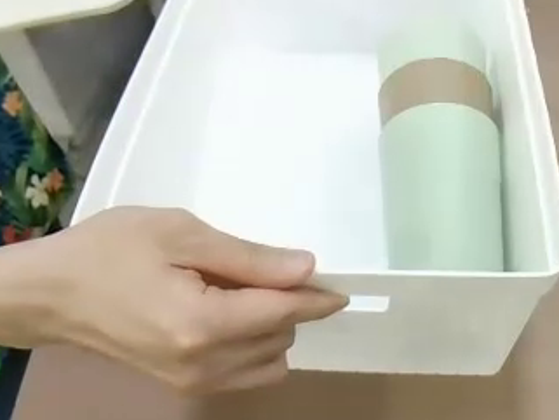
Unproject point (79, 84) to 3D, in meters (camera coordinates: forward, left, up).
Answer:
(2.296, 0.761, 0.481)

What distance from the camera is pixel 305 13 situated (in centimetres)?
55.6

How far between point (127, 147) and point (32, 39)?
6.087 feet

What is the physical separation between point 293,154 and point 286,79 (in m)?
0.097

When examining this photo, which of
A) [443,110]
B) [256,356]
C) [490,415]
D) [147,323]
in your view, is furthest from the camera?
[490,415]

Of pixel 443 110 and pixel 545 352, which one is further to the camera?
pixel 545 352

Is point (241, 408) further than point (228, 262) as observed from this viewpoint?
Yes

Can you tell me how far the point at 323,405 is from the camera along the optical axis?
1.660ft

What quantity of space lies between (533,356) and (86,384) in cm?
40.6

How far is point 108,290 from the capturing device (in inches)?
10.60

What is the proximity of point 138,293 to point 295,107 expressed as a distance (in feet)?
0.999

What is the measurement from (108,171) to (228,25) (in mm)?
232

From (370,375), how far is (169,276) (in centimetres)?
29.4

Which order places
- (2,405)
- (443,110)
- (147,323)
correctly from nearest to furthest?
(147,323), (443,110), (2,405)

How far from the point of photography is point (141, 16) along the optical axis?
2.704m

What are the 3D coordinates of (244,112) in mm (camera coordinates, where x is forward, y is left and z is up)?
(537, 30, 83)

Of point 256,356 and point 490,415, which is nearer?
point 256,356

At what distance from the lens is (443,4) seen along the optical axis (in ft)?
1.705

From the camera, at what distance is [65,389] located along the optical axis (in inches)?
22.09

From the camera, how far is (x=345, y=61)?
57.1cm

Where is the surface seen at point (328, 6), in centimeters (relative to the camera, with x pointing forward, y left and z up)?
(54.6, -4.0, 18.3)

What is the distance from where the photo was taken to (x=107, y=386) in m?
0.555

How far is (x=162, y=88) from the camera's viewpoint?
436 millimetres
